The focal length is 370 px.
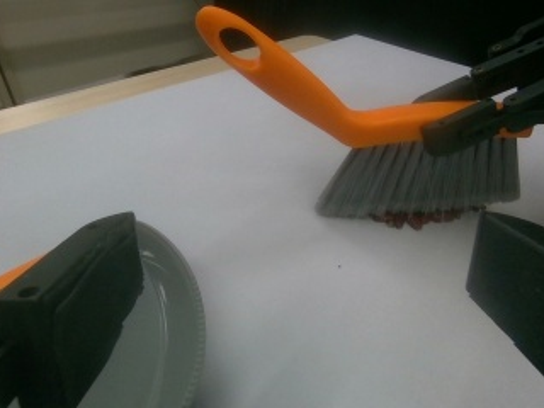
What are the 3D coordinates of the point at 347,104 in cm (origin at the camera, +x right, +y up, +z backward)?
(8.6, 11.3, -41.8)

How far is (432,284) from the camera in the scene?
223 millimetres

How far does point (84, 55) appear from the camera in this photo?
4.436 feet

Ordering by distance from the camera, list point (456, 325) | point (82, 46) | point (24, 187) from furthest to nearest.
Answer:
point (82, 46) → point (24, 187) → point (456, 325)

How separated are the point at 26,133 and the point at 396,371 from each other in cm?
34.9

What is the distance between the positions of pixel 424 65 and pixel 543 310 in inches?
21.76

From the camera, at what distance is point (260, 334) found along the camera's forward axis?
19.0 centimetres

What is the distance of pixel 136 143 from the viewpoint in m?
0.322

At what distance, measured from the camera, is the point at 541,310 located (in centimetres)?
7.0

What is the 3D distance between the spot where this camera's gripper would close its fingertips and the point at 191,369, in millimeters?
79

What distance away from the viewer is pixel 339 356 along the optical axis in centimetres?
18.4

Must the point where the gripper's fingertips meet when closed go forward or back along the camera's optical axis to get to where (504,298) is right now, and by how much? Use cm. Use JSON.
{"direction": "back", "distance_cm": 3.3}

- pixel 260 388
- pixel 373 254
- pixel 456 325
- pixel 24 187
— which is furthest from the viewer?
pixel 24 187

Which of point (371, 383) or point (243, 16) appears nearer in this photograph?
point (371, 383)

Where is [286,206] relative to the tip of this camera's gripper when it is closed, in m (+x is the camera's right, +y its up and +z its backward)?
(0.002, 0.005, -0.158)

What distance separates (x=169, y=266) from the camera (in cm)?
19.5

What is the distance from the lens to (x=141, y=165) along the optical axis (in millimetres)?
297

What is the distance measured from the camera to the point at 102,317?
72mm

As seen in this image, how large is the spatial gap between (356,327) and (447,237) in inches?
4.18

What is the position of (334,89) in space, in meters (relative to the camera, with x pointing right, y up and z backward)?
(0.075, 0.140, -0.448)

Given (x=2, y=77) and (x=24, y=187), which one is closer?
(x=24, y=187)

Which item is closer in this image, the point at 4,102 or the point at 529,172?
the point at 529,172

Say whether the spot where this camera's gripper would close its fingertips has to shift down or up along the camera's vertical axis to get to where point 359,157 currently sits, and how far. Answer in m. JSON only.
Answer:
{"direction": "up", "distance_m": 0.037}

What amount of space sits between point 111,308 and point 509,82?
0.248m

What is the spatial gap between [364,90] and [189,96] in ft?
0.691

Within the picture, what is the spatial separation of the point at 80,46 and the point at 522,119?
1503mm

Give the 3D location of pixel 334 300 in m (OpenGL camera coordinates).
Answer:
(0.035, -0.055, -0.210)
